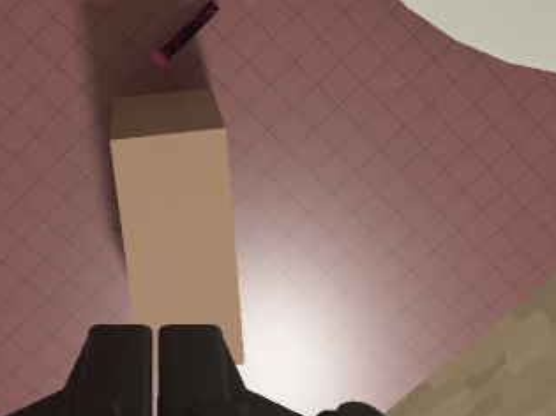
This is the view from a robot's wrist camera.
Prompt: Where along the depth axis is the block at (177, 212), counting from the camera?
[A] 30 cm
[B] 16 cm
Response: [A]

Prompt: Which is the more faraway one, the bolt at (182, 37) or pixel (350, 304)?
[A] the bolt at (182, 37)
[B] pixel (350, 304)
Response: [B]

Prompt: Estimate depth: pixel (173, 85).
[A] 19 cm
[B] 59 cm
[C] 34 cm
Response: [C]

